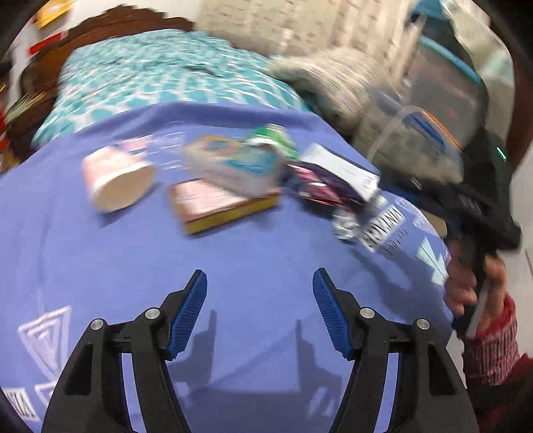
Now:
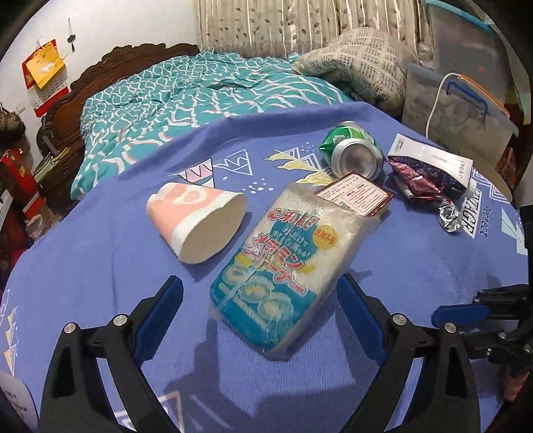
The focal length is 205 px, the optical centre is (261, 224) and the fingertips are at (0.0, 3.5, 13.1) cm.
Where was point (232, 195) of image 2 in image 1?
[142, 165]
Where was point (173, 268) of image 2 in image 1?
[91, 214]
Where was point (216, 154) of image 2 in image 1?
[158, 131]
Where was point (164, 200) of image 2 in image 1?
[96, 160]
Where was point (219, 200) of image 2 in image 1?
[132, 167]
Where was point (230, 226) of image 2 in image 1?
[138, 190]
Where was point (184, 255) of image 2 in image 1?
[96, 204]
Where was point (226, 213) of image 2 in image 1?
[135, 178]
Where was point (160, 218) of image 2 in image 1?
[88, 173]
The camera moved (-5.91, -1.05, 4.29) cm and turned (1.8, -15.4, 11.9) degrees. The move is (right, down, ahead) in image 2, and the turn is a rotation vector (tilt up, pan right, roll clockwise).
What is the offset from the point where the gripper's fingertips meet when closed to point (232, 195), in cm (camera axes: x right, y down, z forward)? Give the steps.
Match in image 1: (142, 165)
Lens distortion: too large to triangulate
Depth by eye ≈ 18.6 cm
Right of the camera = (x − centre x) × depth / focal length = (232 − 261) × 18.6 / 205 = -2.6 cm
Down from the camera = (y − centre y) × depth / focal length = (195 − 224) × 18.6 / 205 = -2.6 cm
From the fingertips = (right, down, depth) − fingertips = (-2.6, -2.6, 18.6) − (0.0, 3.5, 13.1) = (-2.6, -6.1, 5.5) cm
If I closed now, would that point be between the fingertips? no
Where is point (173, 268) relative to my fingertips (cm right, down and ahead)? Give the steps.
Match in image 1: (91, 214)
Lens distortion: too large to triangulate
Depth by eye ≈ 18.0 cm
Right of the camera ≈ -8.4 cm
Down from the camera ≈ 4.2 cm
From the fingertips = (right, down, depth) − fingertips = (-8.4, 4.2, 18.0) − (0.0, 3.5, 13.1) = (-8.4, 0.7, 4.9) cm
If I closed now, would that point be between the fingertips? no
